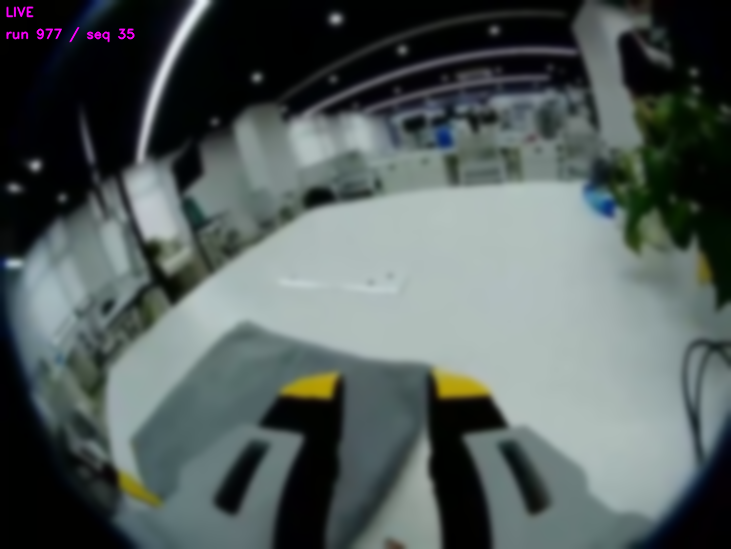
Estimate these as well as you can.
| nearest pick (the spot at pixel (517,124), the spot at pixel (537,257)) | The spot at pixel (537,257). |
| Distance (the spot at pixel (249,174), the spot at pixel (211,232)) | 2.46 m. |
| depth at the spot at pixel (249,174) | 3.92 m. |
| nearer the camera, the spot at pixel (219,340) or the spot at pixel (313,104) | The spot at pixel (219,340). |
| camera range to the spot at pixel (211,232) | 2.05 m. |
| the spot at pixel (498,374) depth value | 0.19 m. |
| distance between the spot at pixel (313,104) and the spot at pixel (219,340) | 6.09 m. |
